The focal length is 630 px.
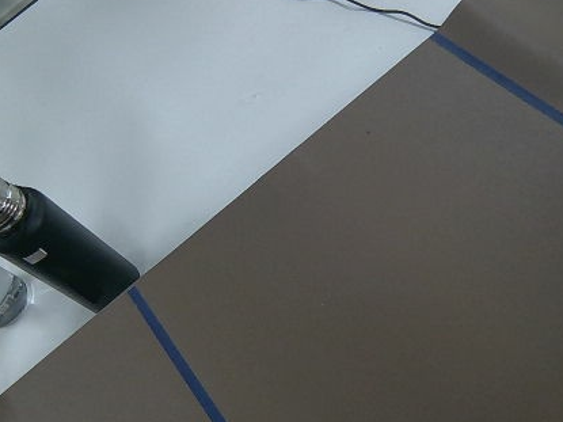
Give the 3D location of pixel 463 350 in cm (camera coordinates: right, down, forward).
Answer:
(14.4, 11.1, 48.6)

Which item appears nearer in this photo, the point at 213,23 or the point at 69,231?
the point at 69,231

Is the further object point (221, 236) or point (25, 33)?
point (25, 33)

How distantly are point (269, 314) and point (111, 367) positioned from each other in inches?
6.16

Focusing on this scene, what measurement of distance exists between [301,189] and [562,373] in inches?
11.32

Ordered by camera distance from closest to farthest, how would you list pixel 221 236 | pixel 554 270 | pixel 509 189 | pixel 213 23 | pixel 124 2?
pixel 554 270, pixel 509 189, pixel 221 236, pixel 213 23, pixel 124 2

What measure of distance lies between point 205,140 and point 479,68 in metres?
0.368

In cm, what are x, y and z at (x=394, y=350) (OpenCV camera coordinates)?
(9.2, 11.4, 50.5)

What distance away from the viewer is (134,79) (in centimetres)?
93.9

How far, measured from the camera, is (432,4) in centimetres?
82.6

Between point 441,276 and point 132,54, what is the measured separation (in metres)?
0.636

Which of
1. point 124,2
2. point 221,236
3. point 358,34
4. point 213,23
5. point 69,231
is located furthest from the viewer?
point 124,2

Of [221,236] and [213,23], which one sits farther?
[213,23]

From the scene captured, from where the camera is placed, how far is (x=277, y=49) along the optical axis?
2.873 feet

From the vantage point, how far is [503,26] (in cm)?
63.2

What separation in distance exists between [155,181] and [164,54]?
8.67 inches

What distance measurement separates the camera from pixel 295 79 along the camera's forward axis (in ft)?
2.750

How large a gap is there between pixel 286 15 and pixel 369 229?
44.8cm

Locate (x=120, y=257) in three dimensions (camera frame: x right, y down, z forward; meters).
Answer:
(-0.185, 0.054, 0.738)

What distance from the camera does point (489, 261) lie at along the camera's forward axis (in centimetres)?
51.6

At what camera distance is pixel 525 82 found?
1.940 ft

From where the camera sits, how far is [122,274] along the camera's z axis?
725mm

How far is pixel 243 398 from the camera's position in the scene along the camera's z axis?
1.731 ft
